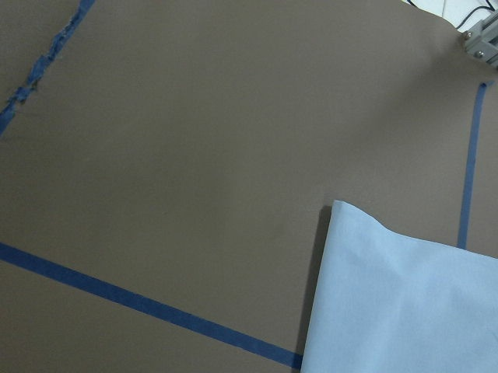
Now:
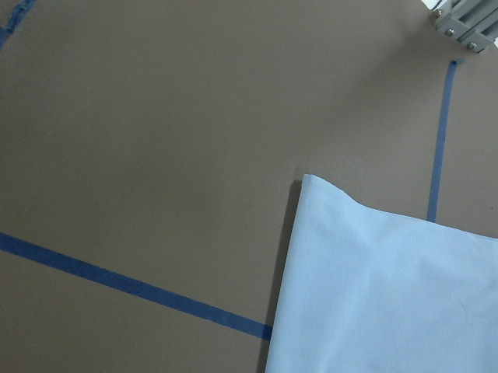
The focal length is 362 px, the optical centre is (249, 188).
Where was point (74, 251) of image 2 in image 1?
[109, 277]
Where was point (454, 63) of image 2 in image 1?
[484, 85]
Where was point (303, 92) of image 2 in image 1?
[333, 116]
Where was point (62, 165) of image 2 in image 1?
[98, 190]
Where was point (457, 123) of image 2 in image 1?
[487, 147]
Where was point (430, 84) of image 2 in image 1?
[460, 107]
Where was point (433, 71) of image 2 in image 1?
[462, 93]
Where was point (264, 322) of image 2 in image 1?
[294, 350]
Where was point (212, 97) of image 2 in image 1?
[243, 122]
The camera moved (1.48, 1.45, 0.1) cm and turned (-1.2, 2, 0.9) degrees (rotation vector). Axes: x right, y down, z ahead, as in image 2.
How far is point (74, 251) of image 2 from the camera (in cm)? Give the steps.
In image 1: (109, 277)
Lens distortion: small
With the camera's turn undone = (109, 277) rotated by (1.2, -2, -0.9) degrees = (96, 273)
Shift in x = 96 - 74 = 22 px
Pixels from centre = 96 - 249 = -153 px
Depth = (focal length · move right - pixels from centre · move ahead) / shift = (362 · 1.48 - (-153) · 0.1) / 22 = (535.76 - (-15.3)) / 22 = 551.06 / 22 = 25.0 cm
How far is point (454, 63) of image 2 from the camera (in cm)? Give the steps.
In image 1: (484, 85)
Lens distortion: small
With the camera's turn undone = (484, 85) rotated by (1.2, -2, -0.9) degrees = (466, 76)
Shift in y = 76 - 63 = 13 px
Pixels from centre = 76 - 188 = -112 px
Depth = (focal length · move down - pixels from centre · move ahead) / shift = (362 · 1.45 - (-112) · 0.1) / 13 = (524.9 - (-11.2)) / 13 = 536.1 / 13 = 41.2 cm
